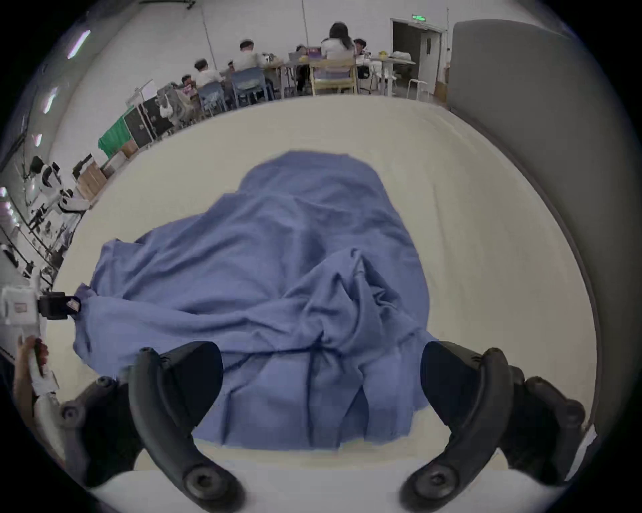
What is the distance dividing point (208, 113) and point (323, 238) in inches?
164.21

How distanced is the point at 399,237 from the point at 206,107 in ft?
12.900

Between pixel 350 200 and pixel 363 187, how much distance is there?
2.9 centimetres

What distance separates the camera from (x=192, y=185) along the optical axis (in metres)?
0.335

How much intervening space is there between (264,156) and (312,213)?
238 millimetres

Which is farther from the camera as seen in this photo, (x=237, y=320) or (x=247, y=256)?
(x=247, y=256)

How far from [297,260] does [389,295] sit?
0.323 feet

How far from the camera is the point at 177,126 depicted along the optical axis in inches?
88.15

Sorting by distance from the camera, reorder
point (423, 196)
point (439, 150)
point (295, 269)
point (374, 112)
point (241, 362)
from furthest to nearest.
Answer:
point (374, 112), point (439, 150), point (423, 196), point (295, 269), point (241, 362)

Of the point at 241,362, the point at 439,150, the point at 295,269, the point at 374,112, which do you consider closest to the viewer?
the point at 241,362

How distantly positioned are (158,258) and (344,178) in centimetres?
28.7

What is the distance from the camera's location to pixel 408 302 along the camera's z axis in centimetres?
16.6

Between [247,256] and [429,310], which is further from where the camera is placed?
[247,256]

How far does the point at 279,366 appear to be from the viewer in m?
0.141

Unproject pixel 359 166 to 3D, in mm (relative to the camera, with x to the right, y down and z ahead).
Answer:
(56, -130, 252)

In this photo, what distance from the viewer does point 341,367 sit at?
0.461 feet

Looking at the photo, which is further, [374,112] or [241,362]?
[374,112]

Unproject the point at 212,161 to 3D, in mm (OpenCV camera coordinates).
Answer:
(-269, -238, 387)

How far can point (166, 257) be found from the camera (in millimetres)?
212

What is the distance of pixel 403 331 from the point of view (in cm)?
15.0

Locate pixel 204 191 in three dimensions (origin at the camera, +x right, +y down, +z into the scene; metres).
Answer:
(-0.228, -0.127, 0.312)

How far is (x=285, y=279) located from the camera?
0.188 m

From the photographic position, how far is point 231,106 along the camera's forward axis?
7.991 ft
